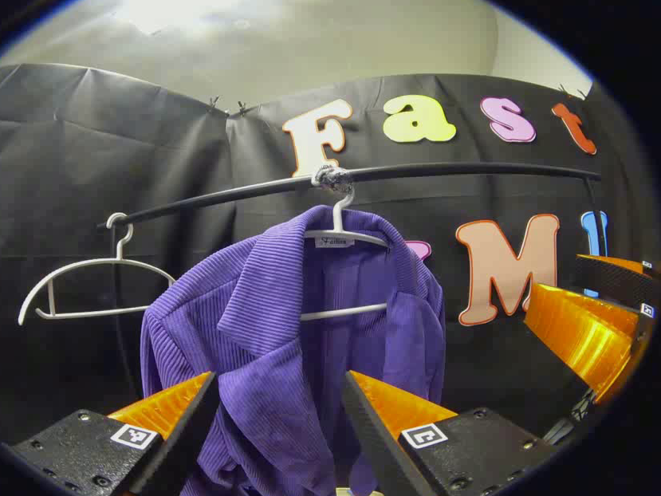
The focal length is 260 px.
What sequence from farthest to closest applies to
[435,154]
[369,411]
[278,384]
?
[435,154]
[278,384]
[369,411]

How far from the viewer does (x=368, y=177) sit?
0.945ft

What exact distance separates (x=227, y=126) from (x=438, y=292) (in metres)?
1.048

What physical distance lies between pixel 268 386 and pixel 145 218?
0.318m

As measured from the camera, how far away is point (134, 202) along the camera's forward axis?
48.1 cm

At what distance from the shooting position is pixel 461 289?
1.842 feet

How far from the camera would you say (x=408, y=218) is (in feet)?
2.065

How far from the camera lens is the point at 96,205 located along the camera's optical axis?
1.233 ft

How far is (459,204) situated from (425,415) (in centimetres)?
61.2

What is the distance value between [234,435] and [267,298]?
0.138 m

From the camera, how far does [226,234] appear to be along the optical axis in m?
0.792

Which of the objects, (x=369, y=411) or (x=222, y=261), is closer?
(x=369, y=411)

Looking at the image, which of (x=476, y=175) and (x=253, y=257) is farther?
(x=476, y=175)

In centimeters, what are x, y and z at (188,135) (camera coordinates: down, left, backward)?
(-44.5, 45.8, -69.0)

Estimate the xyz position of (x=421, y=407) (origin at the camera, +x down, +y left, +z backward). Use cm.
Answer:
(8.0, -4.6, -8.9)

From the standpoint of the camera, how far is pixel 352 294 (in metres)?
0.301

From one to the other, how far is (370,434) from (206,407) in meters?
0.082

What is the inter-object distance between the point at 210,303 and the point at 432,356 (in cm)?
28.8

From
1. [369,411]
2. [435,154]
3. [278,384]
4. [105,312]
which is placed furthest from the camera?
[435,154]

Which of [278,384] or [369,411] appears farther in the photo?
[278,384]

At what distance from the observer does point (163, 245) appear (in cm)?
55.9

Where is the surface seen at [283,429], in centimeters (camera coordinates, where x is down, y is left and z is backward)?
(16.1, 2.8, -15.0)

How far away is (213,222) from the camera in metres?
0.741
